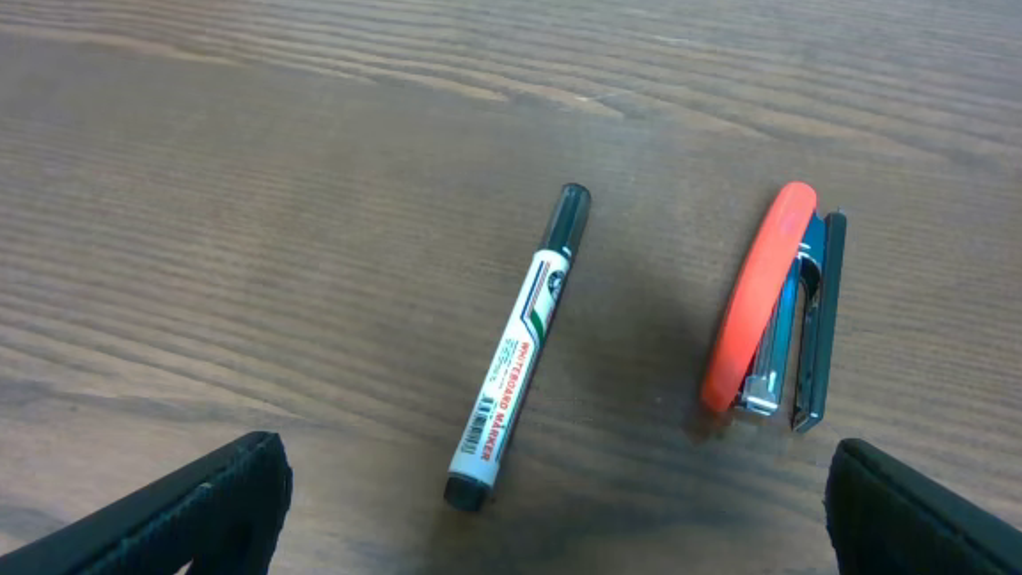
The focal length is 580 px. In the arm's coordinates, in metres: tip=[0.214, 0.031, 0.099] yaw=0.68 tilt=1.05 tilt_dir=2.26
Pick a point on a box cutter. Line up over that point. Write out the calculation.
Box cutter: at (792, 261)
Going straight down, the gripper lands at: (549, 554)
Error right in the image ~ 0.093 m
Error up in the image ~ 0.101 m
Image right, in the arm's axes = (cos(yaw), sin(yaw)) = (cos(0.68), sin(0.68)) = (0.778, 0.629)
Image up, in the arm's axes = (-sin(yaw), cos(yaw)) = (-0.629, 0.778)
Move = error right * image right + error up * image up = 0.093 * (0.778, 0.629) + 0.101 * (-0.629, 0.778) = (0.009, 0.137) m
Target = tip + move = (0.214, 0.031) + (0.009, 0.137) = (0.223, 0.168) m
Length of the move = sqrt(0.009**2 + 0.137**2) = 0.137 m
Lined up before the move (within 0.02 m)? 0.137 >= 0.02, so no
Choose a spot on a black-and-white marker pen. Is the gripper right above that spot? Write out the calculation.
Black-and-white marker pen: at (472, 469)
Going straight down, the gripper lands at: (549, 554)
Error right in the image ~ -0.025 m
Error up in the image ~ 0.023 m
Image right, in the arm's axes = (cos(yaw), sin(yaw)) = (cos(0.68), sin(0.68)) = (0.778, 0.629)
Image up, in the arm's axes = (-sin(yaw), cos(yaw)) = (-0.629, 0.778)
Move = error right * image right + error up * image up = -0.025 * (0.778, 0.629) + 0.023 * (-0.629, 0.778) = (-0.034, 0.002) m
Target = tip + move = (0.214, 0.031) + (-0.034, 0.002) = (0.180, 0.033) m
Length of the move = sqrt((-0.034)**2 + 0.002**2) = 0.034 m
Lined up (within 0.02 m)? 0.034 >= 0.02, so no
